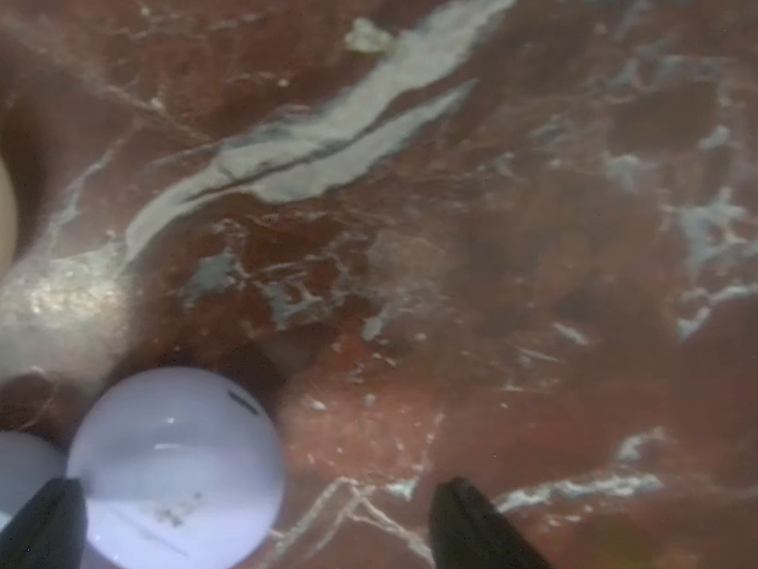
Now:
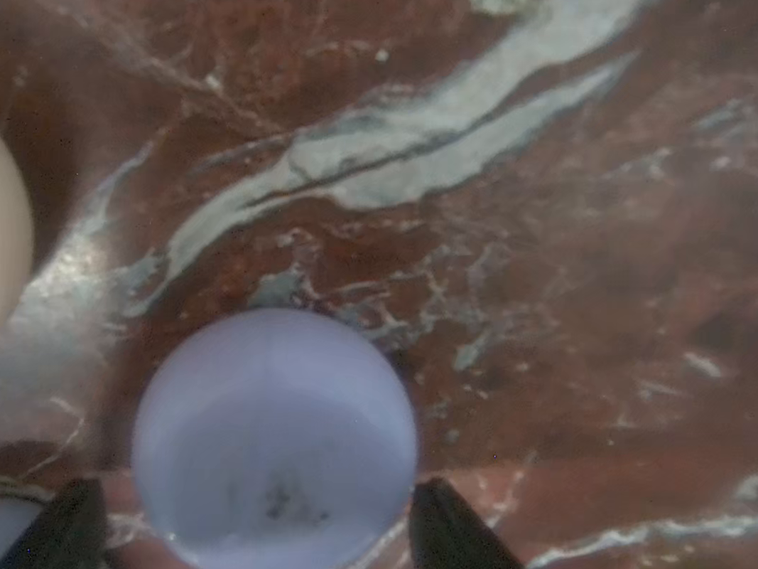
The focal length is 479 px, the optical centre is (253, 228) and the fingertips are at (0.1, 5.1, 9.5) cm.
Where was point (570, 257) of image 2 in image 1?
[447, 241]
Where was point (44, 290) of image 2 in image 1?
[26, 270]
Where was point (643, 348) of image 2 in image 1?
[518, 319]
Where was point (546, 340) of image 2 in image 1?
[437, 312]
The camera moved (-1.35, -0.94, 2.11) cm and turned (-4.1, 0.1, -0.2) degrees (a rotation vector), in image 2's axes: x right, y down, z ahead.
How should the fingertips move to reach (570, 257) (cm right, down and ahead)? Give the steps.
In image 1: (447, 241)
Lens distortion: small
Without the rotation = (447, 241) rotated by (4.1, -0.1, 0.2) degrees = (446, 207)
Disparity in x = 446 - 570 = -124 px
Pixels from centre = 446 - 253 = 193 px
Depth = (focal length * move right - pixels from centre * move ahead) / disparity = (479 * (-1.35) - 193 * 2.11) / (-124) = (-646.65 - 407.23) / (-124) = -1053.88 / (-124) = 8.5 cm
Right of the camera = (x - centre x) * depth / focal length = (570 - 253) * 8.5 / 479 = 5.6 cm
Down from the camera = (y - centre y) * depth / focal length = (257 - 228) * 8.5 / 479 = 0.5 cm
Offset = (right, down, depth) - fingertips = (5.6, 0.5, 8.5) - (0.1, 5.1, 9.5) = (5.5, -4.6, -1.0) cm
Between the fingers? no
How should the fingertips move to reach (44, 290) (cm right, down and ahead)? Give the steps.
In image 1: (26, 270)
Lens distortion: small
Without the rotation = (26, 270) rotated by (4.1, -0.1, 0.2) degrees = (26, 235)
Disparity in y = 235 - 290 = -55 px
Pixels from centre = 235 - 228 = 7 px
Depth = (focal length * move down - pixels from centre * move ahead) / disparity = (479 * (-0.94) - 7 * 2.11) / (-55) = (-450.26 - 14.77) / (-55) = -465.03 / (-55) = 8.5 cm
Right of the camera = (x - centre x) * depth / focal length = (44 - 253) * 8.5 / 479 = -3.7 cm
Down from the camera = (y - centre y) * depth / focal length = (290 - 228) * 8.5 / 479 = 1.1 cm
Offset = (right, down, depth) - fingertips = (-3.7, 1.1, 8.5) - (0.1, 5.1, 9.5) = (-3.8, -4.0, -1.0) cm
Between the fingers? no
